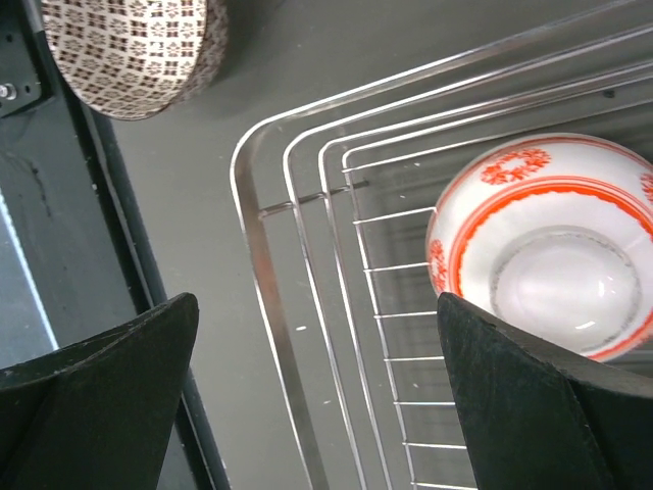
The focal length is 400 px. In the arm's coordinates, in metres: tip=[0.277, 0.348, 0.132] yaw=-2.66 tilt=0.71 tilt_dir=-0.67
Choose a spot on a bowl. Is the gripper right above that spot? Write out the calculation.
Bowl: pixel (133, 56)
Spot straight below the gripper: (379, 239)
Gap right in the image ≈ -0.169 m
Gap up in the image ≈ 0.118 m
Image right, in the arm's axes = (cos(yaw), sin(yaw)) = (cos(-2.66), sin(-2.66)) = (-0.886, -0.463)
Image up, in the arm's axes = (-sin(yaw), cos(yaw)) = (0.463, -0.886)
Move = gap right × image right + gap up × image up = -0.169 × (-0.886, -0.463) + 0.118 × (0.463, -0.886) = (0.204, -0.026) m
New position = tip + move = (0.277, 0.348) + (0.204, -0.026) = (0.481, 0.322) m
Distance to move = √(0.204² + (-0.026)²) = 0.206 m
Lined up (within 0.02 m)? 0.206 ≥ 0.02, so no
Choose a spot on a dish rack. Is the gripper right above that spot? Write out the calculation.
Dish rack: pixel (361, 160)
Spot straight below the gripper: (379, 239)
Gap right in the image ≈ -0.013 m
Gap up in the image ≈ 0.049 m
Image right, in the arm's axes = (cos(yaw), sin(yaw)) = (cos(-2.66), sin(-2.66)) = (-0.886, -0.463)
Image up, in the arm's axes = (-sin(yaw), cos(yaw)) = (0.463, -0.886)
Move = gap right × image right + gap up × image up = -0.013 × (-0.886, -0.463) + 0.049 × (0.463, -0.886) = (0.034, -0.037) m
New position = tip + move = (0.277, 0.348) + (0.034, -0.037) = (0.311, 0.311) m
Distance to move = √(0.034² + (-0.037)²) = 0.050 m
Lined up (within 0.02 m)? 0.050 ≥ 0.02, so no
